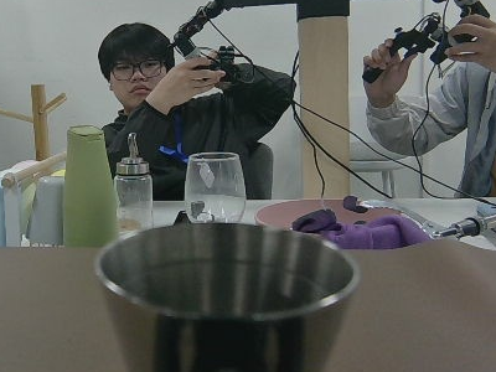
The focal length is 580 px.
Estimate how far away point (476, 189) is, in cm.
143.3
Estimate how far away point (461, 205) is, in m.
1.145
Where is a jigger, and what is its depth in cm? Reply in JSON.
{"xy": [218, 365], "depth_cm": 18.8}
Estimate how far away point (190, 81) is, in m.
1.265
